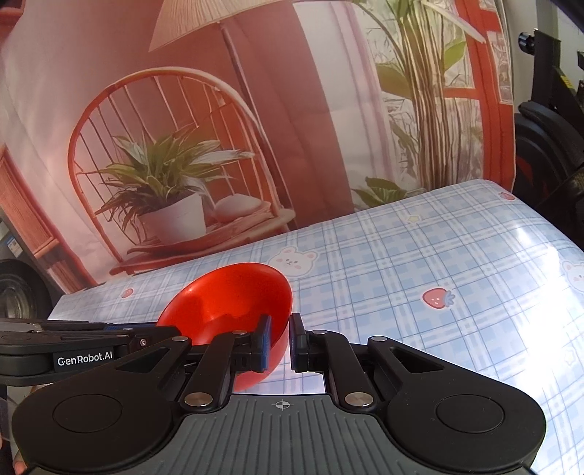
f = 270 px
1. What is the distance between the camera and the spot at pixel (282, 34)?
About 0.302m.
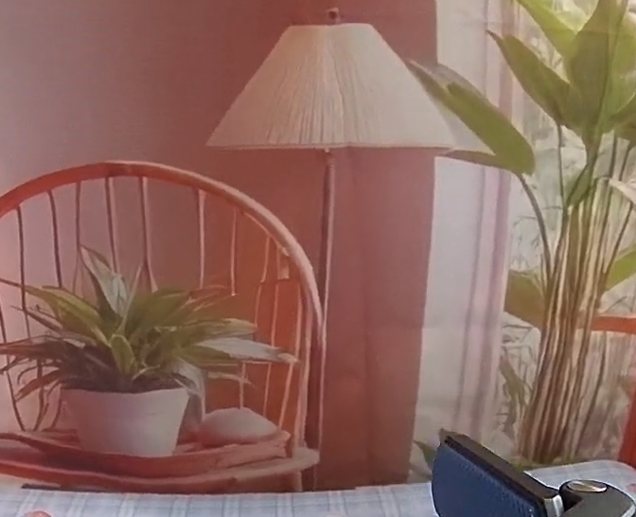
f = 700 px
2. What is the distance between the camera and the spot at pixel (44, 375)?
About 0.737m.
